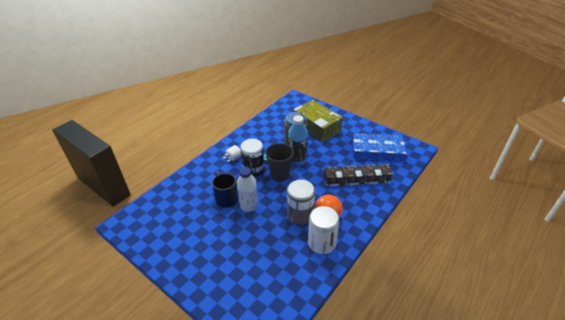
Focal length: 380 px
Query: In this image, which is closer: the plug at column 232, row 153 or the can at column 323, row 229?
a) the plug
b) the can
Result: b) the can
Query: What distance is the bottle at column 298, row 141 from the camera at?
a) 2.40 metres
b) 4.95 metres
c) 1.17 metres
Result: c) 1.17 metres
Query: I'd like the distance from the camera to the box at column 378, row 147.
a) 2.01 metres
b) 3.26 metres
c) 1.24 metres
Result: c) 1.24 metres
Query: Find the depth of the spot at column 300, row 142.
a) 5.37 metres
b) 2.51 metres
c) 11.50 metres
d) 1.17 metres
Result: d) 1.17 metres
Query: Along the viewing direction, how far away is the spot at column 2, row 293?
a) 0.22 metres
b) 1.87 metres
c) 0.45 metres
d) 0.92 metres
Result: b) 1.87 metres
Query: Of the spot at column 298, row 124 and the spot at column 8, row 213, which one is farther from the camera?
a) the spot at column 298, row 124
b) the spot at column 8, row 213
Result: b) the spot at column 8, row 213
Query: Guess how far the spot at column 263, row 161 is from the lens.
a) 1.18 metres
b) 0.70 metres
c) 0.42 metres
d) 0.25 metres
Result: a) 1.18 metres
Query: For the log: distance between the plug at column 232, row 153 and the box at column 378, row 147?
a) 0.48 metres
b) 0.82 metres
c) 0.16 metres
d) 0.28 metres
Result: a) 0.48 metres
